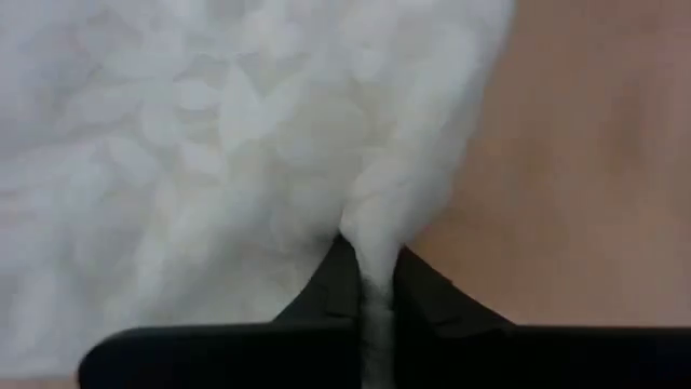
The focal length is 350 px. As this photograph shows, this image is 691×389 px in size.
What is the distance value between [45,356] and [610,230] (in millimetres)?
204

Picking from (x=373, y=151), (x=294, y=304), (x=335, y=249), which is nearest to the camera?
(x=294, y=304)

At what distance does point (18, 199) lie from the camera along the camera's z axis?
118 millimetres

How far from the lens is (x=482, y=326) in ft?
0.191

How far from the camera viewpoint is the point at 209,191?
120 mm

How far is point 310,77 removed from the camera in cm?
12.2

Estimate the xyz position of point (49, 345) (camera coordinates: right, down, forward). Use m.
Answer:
(-0.102, 0.050, 0.118)

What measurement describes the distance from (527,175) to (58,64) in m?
0.173

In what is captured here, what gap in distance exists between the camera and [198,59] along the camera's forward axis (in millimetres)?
124

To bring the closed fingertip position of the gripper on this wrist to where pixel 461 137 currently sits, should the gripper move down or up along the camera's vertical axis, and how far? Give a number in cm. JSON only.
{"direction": "up", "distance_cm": 4.1}

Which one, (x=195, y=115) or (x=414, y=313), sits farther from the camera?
(x=195, y=115)

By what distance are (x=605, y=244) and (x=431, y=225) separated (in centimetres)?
6.5

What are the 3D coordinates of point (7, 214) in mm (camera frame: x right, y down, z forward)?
(-115, 5, 117)

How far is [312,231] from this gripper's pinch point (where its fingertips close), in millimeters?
25

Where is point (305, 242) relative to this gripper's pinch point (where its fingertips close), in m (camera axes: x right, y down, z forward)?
(-0.025, -0.004, 0.010)

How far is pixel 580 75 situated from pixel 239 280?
0.144 metres

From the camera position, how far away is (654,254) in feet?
0.418

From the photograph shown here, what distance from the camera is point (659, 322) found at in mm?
127

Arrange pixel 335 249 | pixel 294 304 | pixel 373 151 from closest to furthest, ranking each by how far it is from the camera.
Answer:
pixel 294 304
pixel 335 249
pixel 373 151

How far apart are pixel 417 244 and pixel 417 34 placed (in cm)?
7.6

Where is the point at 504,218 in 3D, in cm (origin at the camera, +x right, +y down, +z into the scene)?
(5.7, 0.7, 12.8)

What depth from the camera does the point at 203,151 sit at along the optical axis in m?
0.123

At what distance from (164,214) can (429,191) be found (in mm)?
93

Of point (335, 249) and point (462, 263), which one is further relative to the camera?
point (462, 263)

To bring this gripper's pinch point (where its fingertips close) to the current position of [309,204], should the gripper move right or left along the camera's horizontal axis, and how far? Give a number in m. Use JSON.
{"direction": "left", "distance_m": 0.023}

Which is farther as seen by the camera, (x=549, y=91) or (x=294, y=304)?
(x=549, y=91)

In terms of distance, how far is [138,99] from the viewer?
0.124m
